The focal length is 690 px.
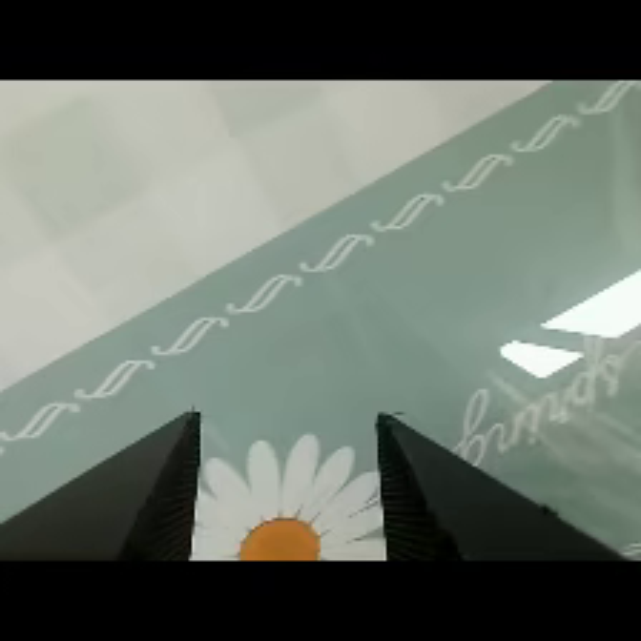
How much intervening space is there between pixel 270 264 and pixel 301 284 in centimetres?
1.6

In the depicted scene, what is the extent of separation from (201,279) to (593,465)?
221mm

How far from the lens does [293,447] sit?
0.997ft

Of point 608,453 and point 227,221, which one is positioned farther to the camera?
point 608,453

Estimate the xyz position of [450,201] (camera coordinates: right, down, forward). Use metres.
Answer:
(0.064, -0.055, 0.289)

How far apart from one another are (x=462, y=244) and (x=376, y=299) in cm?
4.4

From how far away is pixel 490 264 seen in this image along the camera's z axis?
0.992 feet

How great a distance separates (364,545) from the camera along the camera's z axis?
330mm

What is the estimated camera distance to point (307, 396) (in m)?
0.298

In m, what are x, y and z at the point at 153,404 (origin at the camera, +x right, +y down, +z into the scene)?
(-0.059, 0.030, 0.282)

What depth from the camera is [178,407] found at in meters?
0.285

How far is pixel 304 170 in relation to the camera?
0.882 feet

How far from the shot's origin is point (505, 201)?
0.971 feet

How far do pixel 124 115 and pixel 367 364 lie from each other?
0.141m

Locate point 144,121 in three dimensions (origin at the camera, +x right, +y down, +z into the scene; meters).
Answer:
(-0.055, -0.076, 0.248)

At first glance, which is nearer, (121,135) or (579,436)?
(121,135)

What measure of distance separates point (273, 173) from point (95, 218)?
0.069m

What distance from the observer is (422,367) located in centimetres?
30.8

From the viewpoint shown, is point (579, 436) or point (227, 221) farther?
point (579, 436)

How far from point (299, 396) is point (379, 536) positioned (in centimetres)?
8.7

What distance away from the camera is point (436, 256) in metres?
0.294
